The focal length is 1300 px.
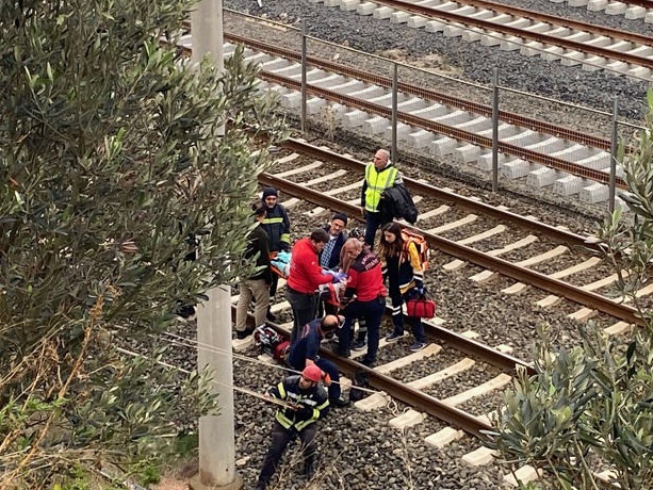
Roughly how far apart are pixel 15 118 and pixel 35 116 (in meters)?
0.31

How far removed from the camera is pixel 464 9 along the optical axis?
23872 mm

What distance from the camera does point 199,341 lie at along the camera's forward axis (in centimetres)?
1105

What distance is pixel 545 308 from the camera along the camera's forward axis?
47.8 feet

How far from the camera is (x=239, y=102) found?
8.97 meters

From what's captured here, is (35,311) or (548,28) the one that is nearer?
(35,311)

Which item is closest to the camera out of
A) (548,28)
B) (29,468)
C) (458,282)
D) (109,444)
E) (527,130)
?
(29,468)

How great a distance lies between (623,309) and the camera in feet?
46.2

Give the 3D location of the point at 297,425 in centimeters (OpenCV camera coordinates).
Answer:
(-25, 156, 1122)

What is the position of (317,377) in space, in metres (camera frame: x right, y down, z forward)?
(-0.07, 1.13, 11.09)

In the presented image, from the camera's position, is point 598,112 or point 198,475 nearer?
point 198,475

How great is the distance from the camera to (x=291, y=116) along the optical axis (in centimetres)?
2032

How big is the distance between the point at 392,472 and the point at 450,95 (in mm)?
9070

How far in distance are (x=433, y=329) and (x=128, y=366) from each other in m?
6.26

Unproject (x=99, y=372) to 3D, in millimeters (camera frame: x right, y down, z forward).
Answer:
(-1438, 807, 8264)

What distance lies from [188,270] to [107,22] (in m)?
1.71

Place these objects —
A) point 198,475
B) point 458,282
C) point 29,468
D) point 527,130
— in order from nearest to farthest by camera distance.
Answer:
point 29,468
point 198,475
point 458,282
point 527,130

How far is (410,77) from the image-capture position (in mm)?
21013

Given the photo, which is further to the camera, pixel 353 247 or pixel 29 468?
pixel 353 247

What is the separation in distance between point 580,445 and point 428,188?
41.4ft

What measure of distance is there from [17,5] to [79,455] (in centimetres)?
264

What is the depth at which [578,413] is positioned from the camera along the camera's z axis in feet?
16.2

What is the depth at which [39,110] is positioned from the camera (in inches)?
286
